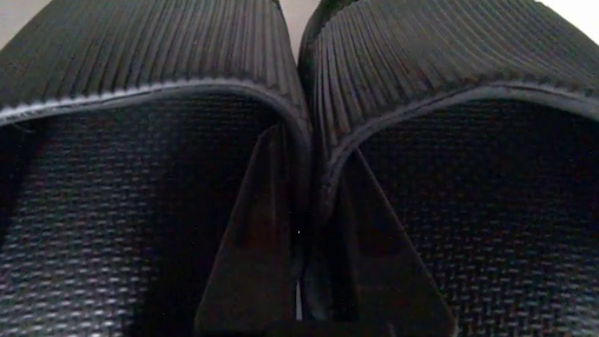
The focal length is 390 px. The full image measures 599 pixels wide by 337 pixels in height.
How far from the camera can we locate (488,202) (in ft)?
0.376

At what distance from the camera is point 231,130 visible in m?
0.114

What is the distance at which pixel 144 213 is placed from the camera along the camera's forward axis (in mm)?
99

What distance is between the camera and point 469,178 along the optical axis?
118 millimetres

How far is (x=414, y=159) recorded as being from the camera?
0.389ft

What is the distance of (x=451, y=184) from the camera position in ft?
0.385

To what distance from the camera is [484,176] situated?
0.387 feet

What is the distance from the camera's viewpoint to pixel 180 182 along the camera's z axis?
10.6 centimetres

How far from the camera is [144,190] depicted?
10.3cm
